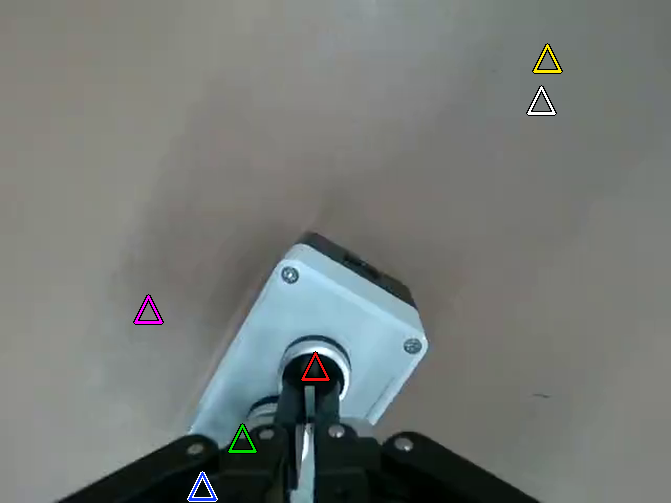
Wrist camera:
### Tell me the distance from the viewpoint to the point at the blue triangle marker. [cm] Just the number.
8.0

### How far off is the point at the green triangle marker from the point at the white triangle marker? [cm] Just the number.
20.4

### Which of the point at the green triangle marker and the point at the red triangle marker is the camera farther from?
point at the red triangle marker

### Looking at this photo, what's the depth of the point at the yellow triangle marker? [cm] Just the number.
19.8

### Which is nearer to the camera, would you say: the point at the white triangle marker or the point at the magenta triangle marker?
point at the white triangle marker

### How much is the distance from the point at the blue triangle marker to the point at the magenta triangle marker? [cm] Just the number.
17.9

